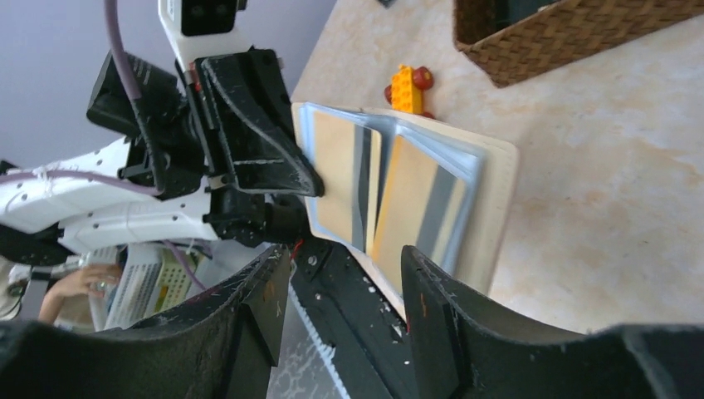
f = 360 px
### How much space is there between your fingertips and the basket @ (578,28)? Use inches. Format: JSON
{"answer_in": 10.9}

